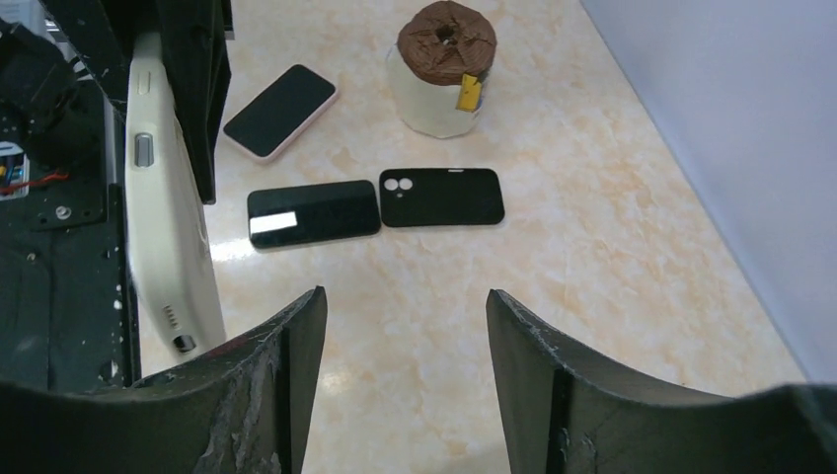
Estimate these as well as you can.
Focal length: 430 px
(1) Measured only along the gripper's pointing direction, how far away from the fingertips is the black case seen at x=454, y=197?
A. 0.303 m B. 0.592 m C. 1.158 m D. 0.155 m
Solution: A.
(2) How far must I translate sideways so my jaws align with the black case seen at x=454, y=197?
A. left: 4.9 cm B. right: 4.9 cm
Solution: B.
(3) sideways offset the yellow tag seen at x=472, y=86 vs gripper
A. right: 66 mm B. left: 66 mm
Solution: A.
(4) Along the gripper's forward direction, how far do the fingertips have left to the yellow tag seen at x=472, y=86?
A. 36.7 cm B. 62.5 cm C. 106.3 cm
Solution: A.
